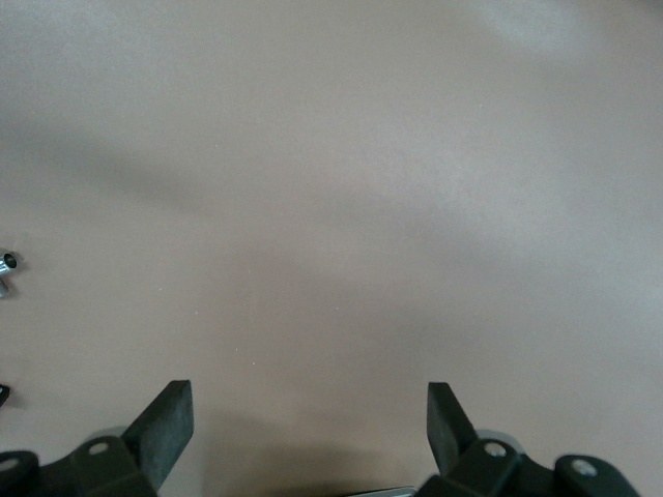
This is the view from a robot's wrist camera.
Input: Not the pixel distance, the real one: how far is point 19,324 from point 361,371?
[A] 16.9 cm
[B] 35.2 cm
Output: [B] 35.2 cm
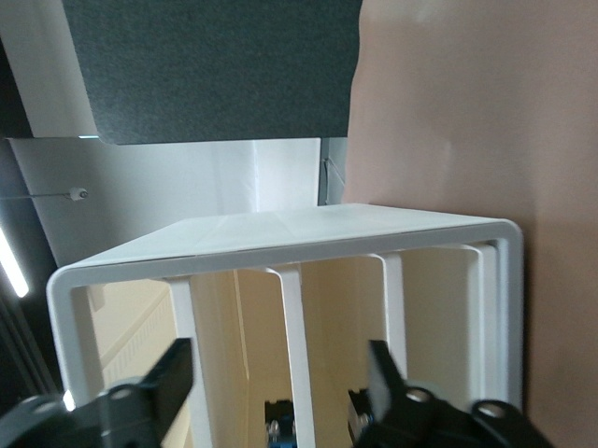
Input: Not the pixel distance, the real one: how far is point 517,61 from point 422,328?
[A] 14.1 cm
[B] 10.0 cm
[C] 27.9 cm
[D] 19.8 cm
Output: [D] 19.8 cm
